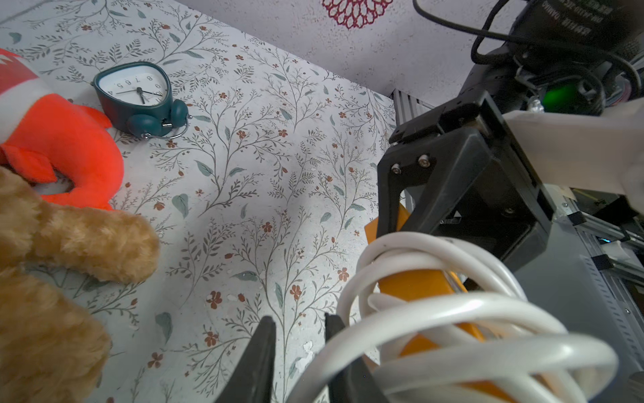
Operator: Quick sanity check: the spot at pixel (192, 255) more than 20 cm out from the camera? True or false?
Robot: True.
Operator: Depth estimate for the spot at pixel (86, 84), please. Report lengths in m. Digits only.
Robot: 0.329
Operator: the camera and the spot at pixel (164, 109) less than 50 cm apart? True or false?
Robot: True.
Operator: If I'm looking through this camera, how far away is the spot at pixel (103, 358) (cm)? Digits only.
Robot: 17.8
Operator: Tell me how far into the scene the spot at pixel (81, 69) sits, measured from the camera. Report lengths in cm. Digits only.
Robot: 33.9
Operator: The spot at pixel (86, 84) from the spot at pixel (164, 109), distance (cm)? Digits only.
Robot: 14.4
